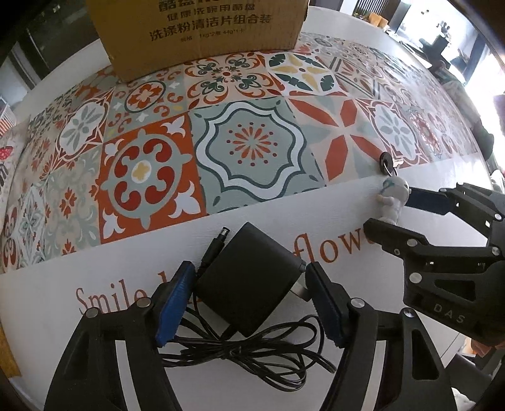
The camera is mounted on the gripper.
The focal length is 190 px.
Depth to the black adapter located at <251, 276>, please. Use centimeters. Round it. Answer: About 10 centimetres.
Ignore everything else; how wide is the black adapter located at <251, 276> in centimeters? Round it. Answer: About 4 centimetres.
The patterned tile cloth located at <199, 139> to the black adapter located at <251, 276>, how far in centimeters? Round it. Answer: About 11 centimetres.
